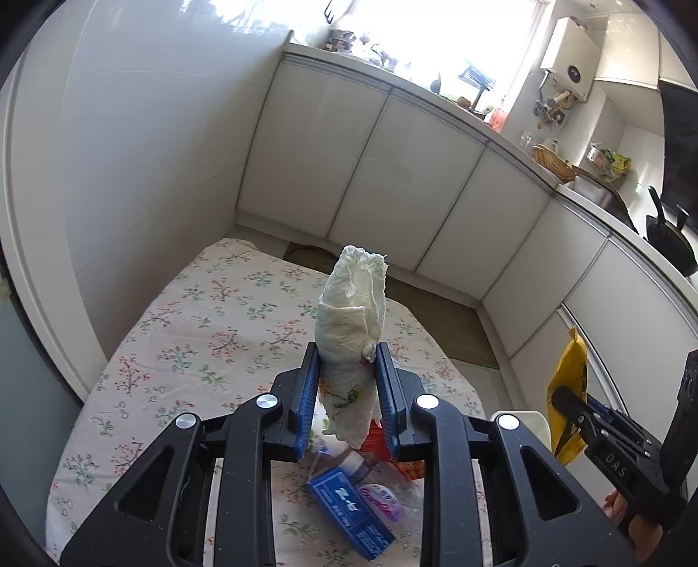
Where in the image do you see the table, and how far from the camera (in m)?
[183,349], 0.310 m

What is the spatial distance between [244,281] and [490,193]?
94.0 cm

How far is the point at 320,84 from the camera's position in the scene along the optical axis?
2.350 ft

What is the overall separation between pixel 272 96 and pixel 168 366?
0.890m

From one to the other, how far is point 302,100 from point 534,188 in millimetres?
963

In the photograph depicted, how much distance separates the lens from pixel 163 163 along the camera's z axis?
16.20 inches

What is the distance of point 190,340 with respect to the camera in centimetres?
32.4

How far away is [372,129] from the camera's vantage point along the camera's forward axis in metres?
0.808

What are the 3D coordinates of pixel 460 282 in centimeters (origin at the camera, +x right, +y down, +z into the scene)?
(52.0, -1.1, 116.7)

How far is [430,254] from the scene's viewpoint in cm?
108.7

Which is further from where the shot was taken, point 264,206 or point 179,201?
point 264,206

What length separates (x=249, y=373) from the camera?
0.333 metres

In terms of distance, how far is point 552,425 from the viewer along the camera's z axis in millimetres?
145

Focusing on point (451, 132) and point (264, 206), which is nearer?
point (451, 132)

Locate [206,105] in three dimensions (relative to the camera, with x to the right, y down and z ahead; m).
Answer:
(-0.324, -0.412, 0.449)

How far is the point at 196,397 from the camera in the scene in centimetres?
27.1

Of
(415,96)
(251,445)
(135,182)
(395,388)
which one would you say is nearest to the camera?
(251,445)

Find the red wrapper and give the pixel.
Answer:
(378, 441)

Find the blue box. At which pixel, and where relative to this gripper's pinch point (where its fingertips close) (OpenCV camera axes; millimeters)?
[351,508], offset (3, 182, 64)

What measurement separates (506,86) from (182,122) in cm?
165.8
